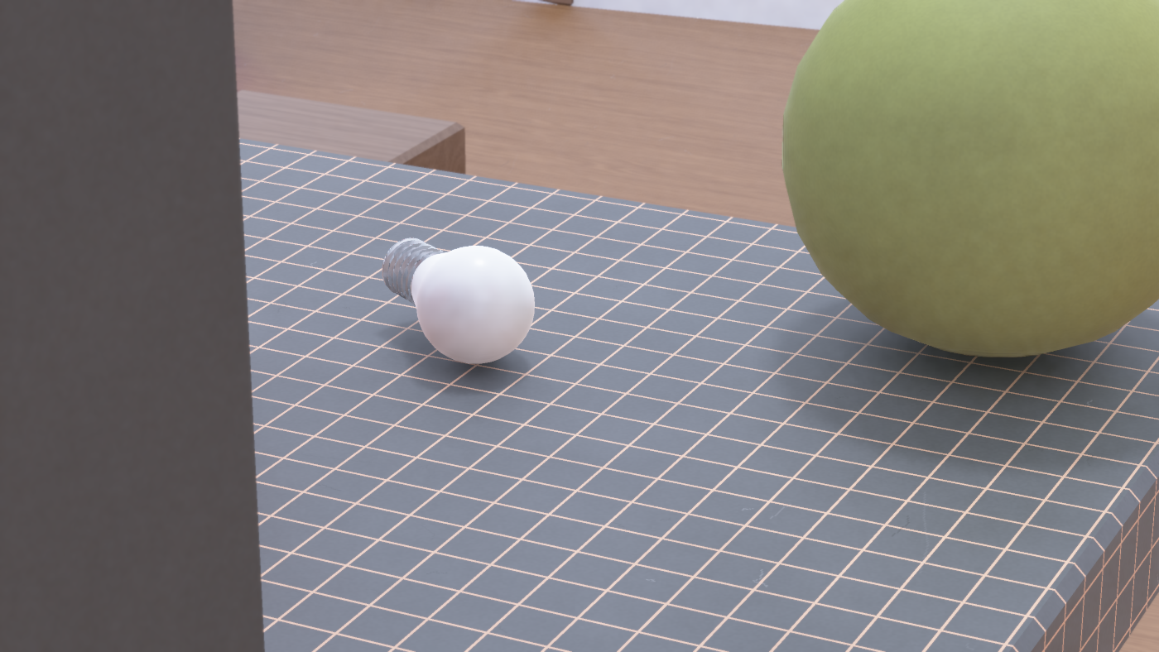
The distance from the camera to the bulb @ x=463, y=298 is 53.8 centimeters.
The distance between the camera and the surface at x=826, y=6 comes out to 325.5 centimeters.
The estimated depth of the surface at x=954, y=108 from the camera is 51.1 centimeters.
